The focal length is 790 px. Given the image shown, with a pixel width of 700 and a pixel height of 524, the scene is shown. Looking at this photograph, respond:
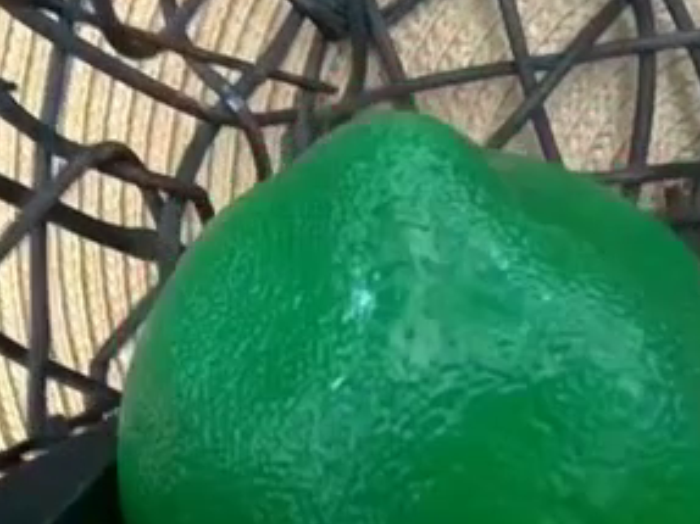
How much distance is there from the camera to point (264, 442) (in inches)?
2.72

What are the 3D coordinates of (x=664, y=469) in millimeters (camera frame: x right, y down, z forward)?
(27, 18, 67)

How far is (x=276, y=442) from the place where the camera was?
0.069 m

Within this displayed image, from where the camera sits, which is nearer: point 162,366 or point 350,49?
point 162,366

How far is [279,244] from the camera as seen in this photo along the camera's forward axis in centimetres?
7.2

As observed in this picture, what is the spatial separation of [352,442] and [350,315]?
11 millimetres

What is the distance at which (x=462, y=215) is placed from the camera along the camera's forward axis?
6.9 cm

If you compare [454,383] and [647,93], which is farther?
[647,93]

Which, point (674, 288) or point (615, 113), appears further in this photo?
point (615, 113)

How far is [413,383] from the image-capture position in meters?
0.067

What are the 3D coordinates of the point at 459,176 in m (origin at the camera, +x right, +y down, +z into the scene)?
(0.010, -0.008, 0.071)

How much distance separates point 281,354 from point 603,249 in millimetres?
31

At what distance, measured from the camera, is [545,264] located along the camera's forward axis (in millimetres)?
69

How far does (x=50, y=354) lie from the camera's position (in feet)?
0.609

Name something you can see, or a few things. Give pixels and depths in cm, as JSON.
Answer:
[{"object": "green fruit", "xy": [442, 425], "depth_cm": 6.6}]

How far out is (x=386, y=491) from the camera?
0.067 metres

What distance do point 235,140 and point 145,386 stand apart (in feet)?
0.366
